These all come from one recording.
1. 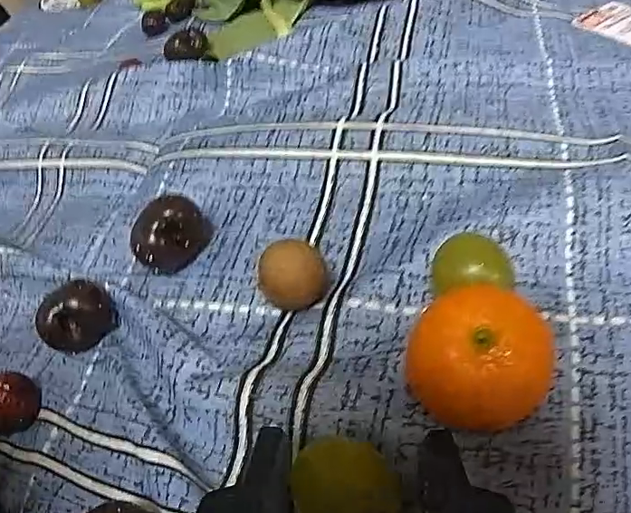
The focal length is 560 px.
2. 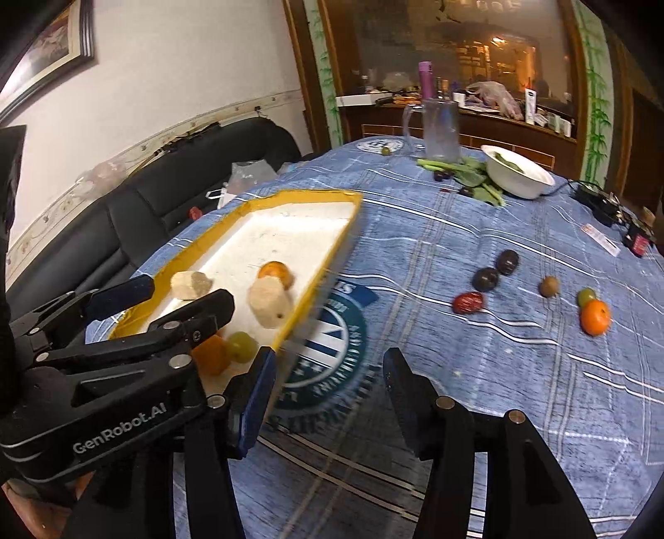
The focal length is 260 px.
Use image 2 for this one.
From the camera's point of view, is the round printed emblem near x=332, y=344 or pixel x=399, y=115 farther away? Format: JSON {"estimate": "pixel x=399, y=115"}
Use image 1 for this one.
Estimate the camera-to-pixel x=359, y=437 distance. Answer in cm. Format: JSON {"estimate_cm": 13.5}
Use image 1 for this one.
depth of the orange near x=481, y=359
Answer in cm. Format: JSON {"estimate_cm": 11.6}
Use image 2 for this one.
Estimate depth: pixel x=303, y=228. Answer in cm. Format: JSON {"estimate_cm": 33.4}
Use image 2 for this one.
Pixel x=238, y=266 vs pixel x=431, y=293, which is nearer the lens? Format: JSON {"estimate": "pixel x=431, y=293"}
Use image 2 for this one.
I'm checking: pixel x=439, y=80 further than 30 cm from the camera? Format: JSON {"estimate": true}
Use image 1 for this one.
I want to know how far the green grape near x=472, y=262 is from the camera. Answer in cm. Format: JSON {"estimate_cm": 14.4}
